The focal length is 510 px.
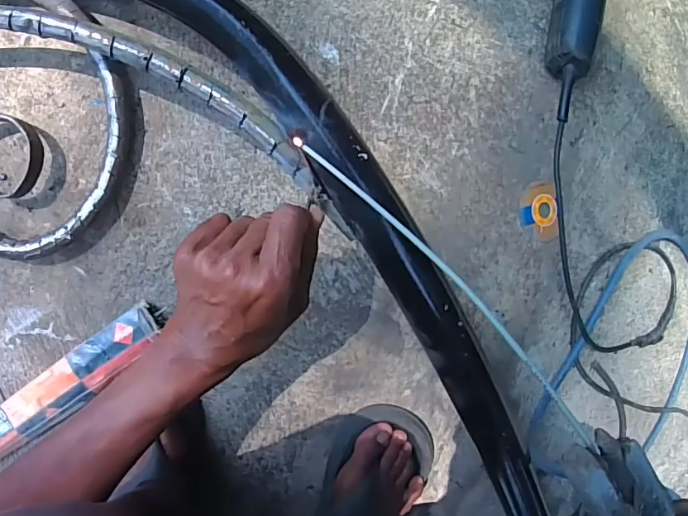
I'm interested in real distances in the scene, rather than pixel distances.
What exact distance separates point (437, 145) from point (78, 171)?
336mm

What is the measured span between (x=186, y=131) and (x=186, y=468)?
0.320 metres

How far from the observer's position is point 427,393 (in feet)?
1.657

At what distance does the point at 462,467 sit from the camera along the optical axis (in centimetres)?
53.2

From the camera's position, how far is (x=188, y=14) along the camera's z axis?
0.326 meters

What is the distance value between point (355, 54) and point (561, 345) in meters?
0.367

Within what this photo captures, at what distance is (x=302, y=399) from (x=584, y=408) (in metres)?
0.348

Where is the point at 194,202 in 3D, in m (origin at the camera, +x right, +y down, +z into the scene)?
(-0.133, -0.051, 0.442)

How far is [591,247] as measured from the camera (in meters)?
0.516

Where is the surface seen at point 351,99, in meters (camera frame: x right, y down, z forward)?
(0.012, -0.143, 0.451)

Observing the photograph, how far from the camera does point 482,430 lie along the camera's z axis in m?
0.420

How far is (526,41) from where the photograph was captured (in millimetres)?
471

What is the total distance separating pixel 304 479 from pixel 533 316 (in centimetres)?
29.7

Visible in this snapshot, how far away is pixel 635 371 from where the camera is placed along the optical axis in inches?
22.01

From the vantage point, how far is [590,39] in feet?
1.402

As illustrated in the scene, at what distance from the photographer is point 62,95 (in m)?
0.406

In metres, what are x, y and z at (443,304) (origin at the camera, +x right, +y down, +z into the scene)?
(0.077, 0.034, 0.387)
